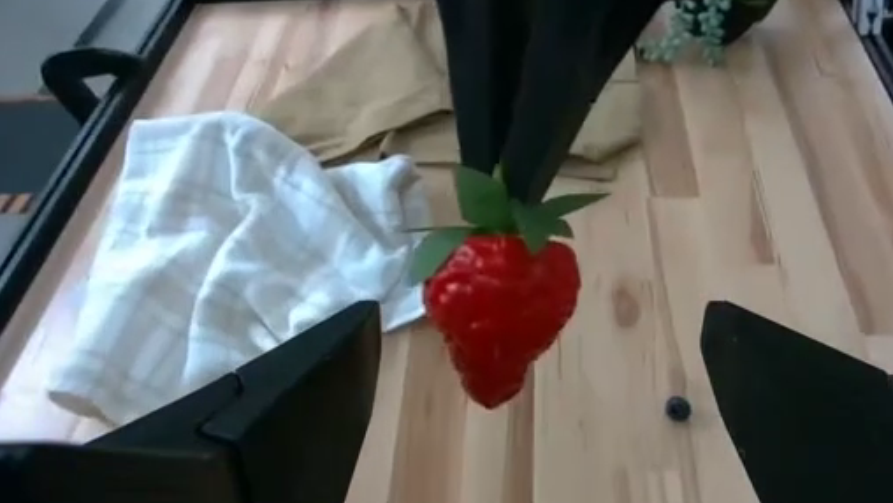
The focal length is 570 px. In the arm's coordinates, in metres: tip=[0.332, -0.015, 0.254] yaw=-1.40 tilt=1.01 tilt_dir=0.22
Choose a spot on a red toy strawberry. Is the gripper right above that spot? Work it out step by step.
Red toy strawberry: pixel (503, 313)
Where the gripper would land: below the image
Gap right in the image ≈ -0.011 m
Gap up in the image ≈ 0.008 m
Image right, in the arm's axes = (cos(yaw), sin(yaw)) = (cos(-1.40), sin(-1.40)) = (0.170, -0.985)
Image up, in the arm's axes = (-sin(yaw), cos(yaw)) = (0.985, 0.170)
Move = gap right × image right + gap up × image up = -0.011 × (0.170, -0.985) + 0.008 × (0.985, 0.170) = (0.006, 0.012) m
Goal = tip + move = (0.332, -0.015) + (0.006, 0.012) = (0.338, -0.003) m
Distance to move = √(0.006² + 0.012²) = 0.013 m
Lined up (within 0.02 m)? 0.013 < 0.02, so yes
